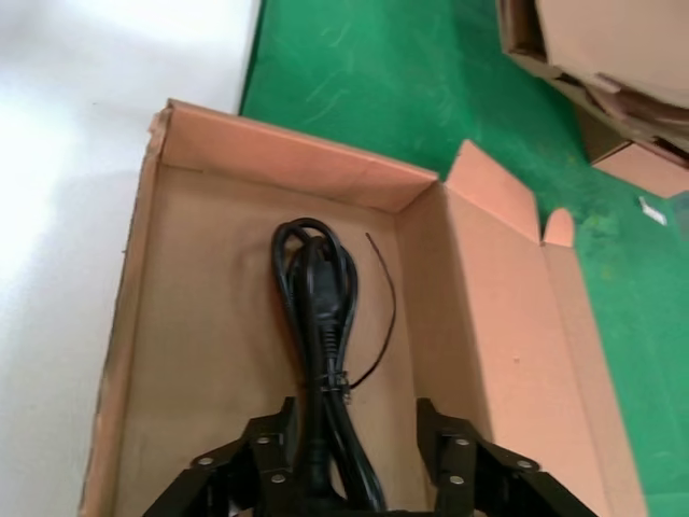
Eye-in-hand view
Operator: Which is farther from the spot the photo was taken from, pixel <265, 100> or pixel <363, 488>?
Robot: pixel <265, 100>
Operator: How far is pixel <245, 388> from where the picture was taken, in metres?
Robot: 0.230 metres
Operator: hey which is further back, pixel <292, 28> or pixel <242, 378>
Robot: pixel <292, 28>
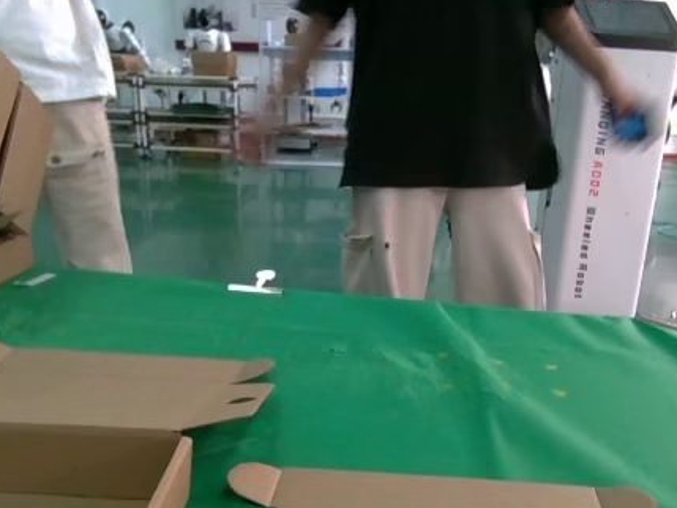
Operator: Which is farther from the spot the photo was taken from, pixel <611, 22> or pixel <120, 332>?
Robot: pixel <611, 22>
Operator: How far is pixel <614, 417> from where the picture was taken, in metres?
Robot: 0.552 metres
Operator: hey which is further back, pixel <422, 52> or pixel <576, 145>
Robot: pixel <576, 145>
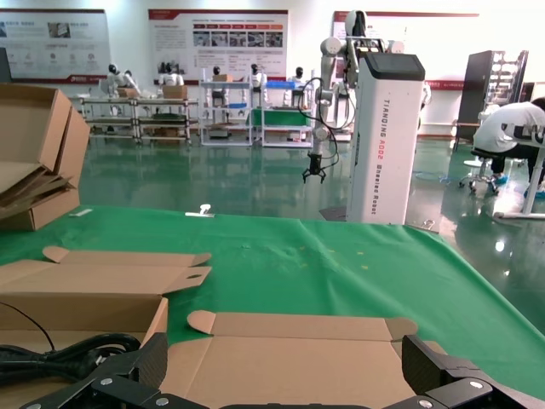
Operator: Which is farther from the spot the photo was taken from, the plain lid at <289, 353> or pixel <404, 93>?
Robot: pixel <404, 93>
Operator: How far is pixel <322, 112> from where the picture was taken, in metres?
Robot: 1.957 metres
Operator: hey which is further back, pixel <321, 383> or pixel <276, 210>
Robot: pixel <276, 210>
